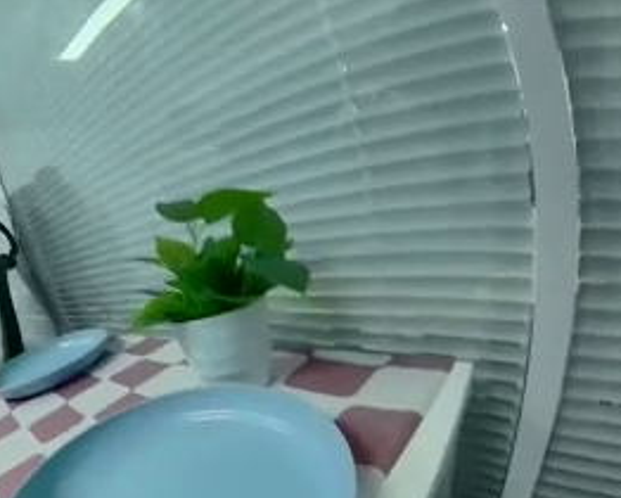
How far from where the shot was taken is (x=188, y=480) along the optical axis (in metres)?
0.214

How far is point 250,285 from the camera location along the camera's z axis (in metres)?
0.336

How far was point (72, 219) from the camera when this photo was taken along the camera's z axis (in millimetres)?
676

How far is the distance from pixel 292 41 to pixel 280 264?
241 mm

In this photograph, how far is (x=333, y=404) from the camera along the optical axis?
30.3 centimetres

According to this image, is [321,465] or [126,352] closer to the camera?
[321,465]

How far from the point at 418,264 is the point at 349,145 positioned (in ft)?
0.437

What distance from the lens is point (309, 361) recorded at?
1.296 ft

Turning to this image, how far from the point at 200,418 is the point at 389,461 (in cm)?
16.6

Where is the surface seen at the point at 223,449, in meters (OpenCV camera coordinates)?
(-0.062, 0.157, 0.247)

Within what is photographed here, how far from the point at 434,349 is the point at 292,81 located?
0.310 meters

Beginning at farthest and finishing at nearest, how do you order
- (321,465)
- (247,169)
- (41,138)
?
(41,138), (247,169), (321,465)

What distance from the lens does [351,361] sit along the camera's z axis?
0.380 meters

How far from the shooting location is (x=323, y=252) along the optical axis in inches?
16.60

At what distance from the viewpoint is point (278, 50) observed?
0.384m

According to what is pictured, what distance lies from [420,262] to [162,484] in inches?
12.33

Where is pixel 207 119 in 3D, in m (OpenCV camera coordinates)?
(-0.120, -0.167, 0.448)

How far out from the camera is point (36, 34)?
550 mm

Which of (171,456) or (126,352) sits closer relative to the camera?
(171,456)

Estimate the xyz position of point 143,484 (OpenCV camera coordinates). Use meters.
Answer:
(-0.120, 0.178, 0.210)

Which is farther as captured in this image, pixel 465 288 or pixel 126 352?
pixel 126 352

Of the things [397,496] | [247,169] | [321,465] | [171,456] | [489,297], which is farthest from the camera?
[247,169]

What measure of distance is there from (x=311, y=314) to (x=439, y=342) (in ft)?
0.500
